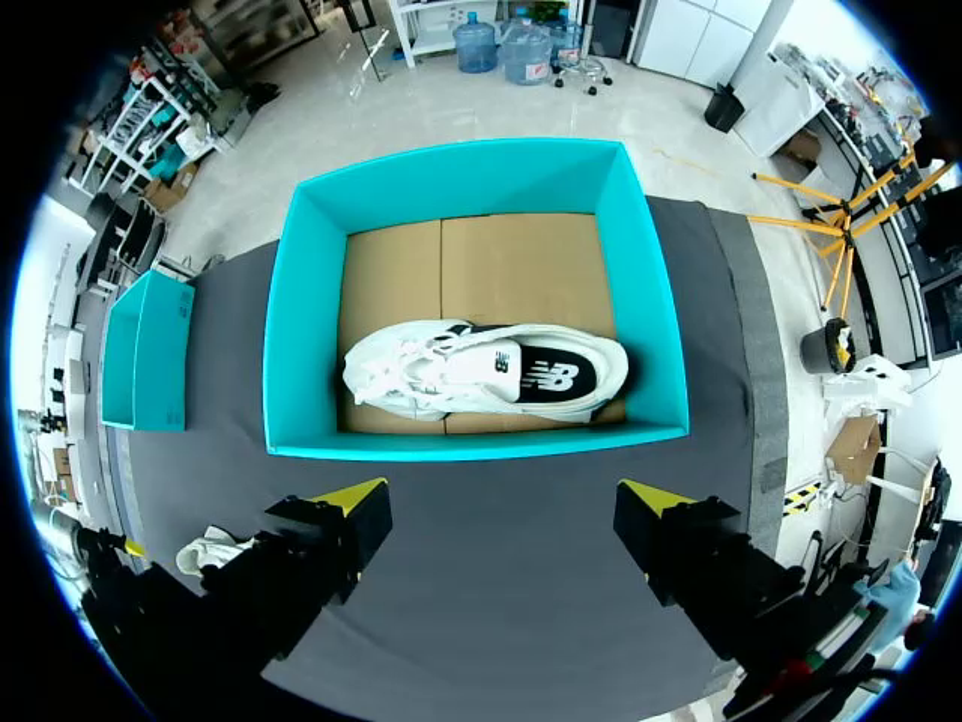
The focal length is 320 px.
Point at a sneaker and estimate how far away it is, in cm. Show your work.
Location: (415, 369)
Opposite edges: (485, 327), (485, 412)
Size in the image = 412 - 327 = 85 px
Physical size: about 7.3 cm
Depth = focal length * physical size / size in the image = 320 * 7.3 / 85 = 27.5 cm
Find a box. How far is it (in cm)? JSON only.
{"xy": [538, 176], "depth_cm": 31.2}
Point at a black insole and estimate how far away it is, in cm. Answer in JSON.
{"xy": [556, 375], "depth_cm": 31.3}
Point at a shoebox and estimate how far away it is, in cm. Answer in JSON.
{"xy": [532, 226], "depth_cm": 38.4}
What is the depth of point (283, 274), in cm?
25.4
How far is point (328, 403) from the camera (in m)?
0.341
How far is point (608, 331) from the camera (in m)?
0.366
